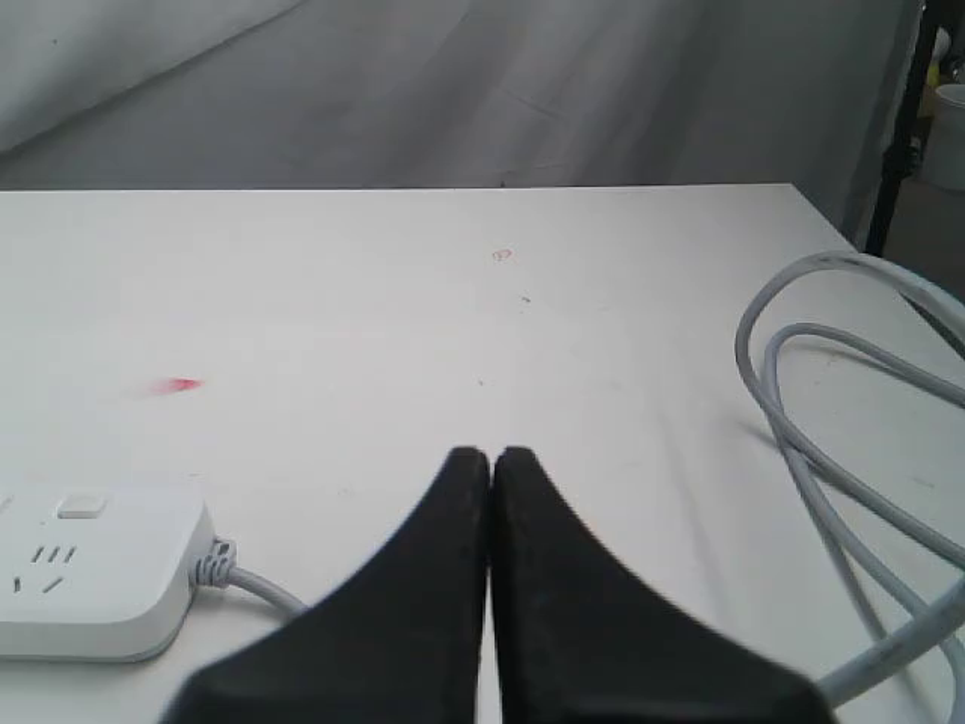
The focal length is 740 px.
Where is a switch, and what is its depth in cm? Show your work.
Pixel: (82, 504)
Edge pixels: (59, 506), (104, 506)
Apparent size = 104 - 59 = 45 px
Physical size ≈ 1.9 cm
Distance = focal length * physical size / apparent size = 740 * 1.9 / 45 = 31.2 cm
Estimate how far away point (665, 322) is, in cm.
49.3
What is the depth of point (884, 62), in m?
0.915
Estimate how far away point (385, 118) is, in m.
0.919
